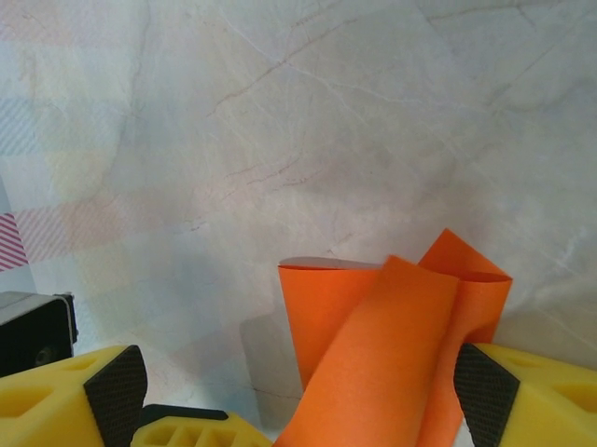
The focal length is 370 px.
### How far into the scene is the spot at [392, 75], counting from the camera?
Approximately 8.8 centimetres

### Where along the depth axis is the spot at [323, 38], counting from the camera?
Approximately 9.9 centimetres

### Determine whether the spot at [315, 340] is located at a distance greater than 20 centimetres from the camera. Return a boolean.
False

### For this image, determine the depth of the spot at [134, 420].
Approximately 9.0 centimetres

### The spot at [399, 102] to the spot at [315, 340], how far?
Approximately 8.1 centimetres

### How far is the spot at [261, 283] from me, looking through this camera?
Approximately 14.6 centimetres

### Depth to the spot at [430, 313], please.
Approximately 9.0 centimetres

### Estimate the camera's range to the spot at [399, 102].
Approximately 8.9 centimetres

